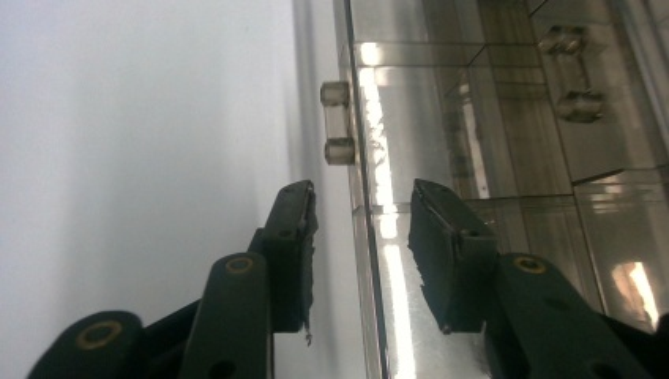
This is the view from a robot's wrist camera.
[INFO] camera depth of the spot at [450, 67]: 21 centimetres
[INFO] camera-to-spot at [448, 182] distance: 19 centimetres
[INFO] camera range to the spot at [32, 78]: 17 centimetres
[INFO] the spot at [27, 106] depth estimate: 17 centimetres
[INFO] the spot at [27, 106]–the spot at [448, 182] distance: 22 centimetres
